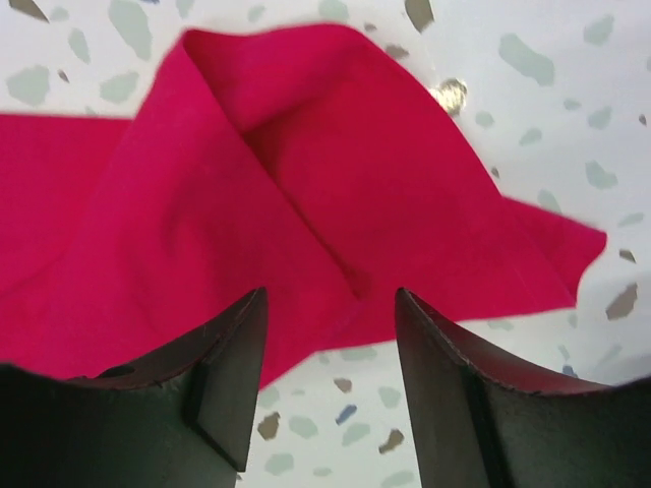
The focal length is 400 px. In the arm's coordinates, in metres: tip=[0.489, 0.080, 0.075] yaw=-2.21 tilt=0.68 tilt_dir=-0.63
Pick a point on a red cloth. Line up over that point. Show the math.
Red cloth: at (286, 163)
Going straight down, the gripper lands at: (332, 264)
Gap right in the image ≈ -0.022 m
Gap up in the image ≈ 0.051 m
Image right, in the arm's axes = (cos(yaw), sin(yaw)) = (cos(-2.21), sin(-2.21)) = (-0.597, -0.803)
Image up, in the arm's axes = (-sin(yaw), cos(yaw)) = (0.803, -0.597)
Move = gap right · image right + gap up · image up = -0.022 · (-0.597, -0.803) + 0.051 · (0.803, -0.597) = (0.054, -0.013) m
New position = tip + move = (0.489, 0.080) + (0.054, -0.013) = (0.543, 0.067) m
Length of the move = √(0.054² + (-0.013)²) = 0.056 m
Lined up before moving (within 0.02 m)? 0.056 ≥ 0.02, so no
